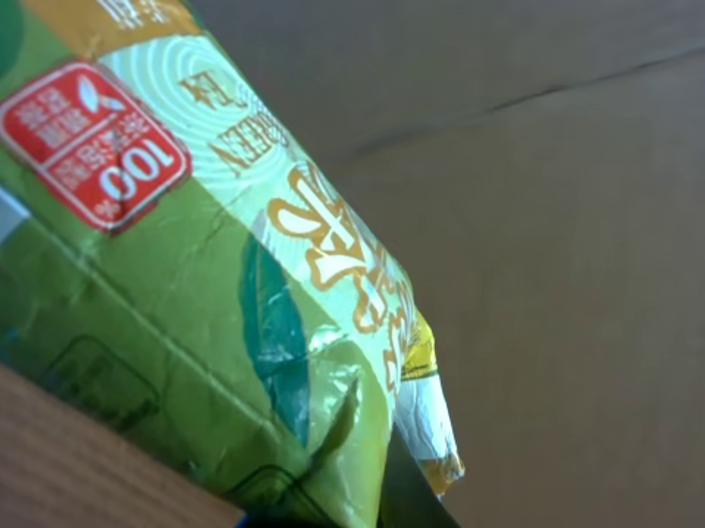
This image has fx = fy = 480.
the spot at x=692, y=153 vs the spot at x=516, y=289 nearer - the spot at x=692, y=153
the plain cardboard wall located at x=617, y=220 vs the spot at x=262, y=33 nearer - the spot at x=262, y=33
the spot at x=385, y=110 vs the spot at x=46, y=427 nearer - the spot at x=385, y=110
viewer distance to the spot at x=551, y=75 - 0.177 m
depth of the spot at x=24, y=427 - 0.204 m
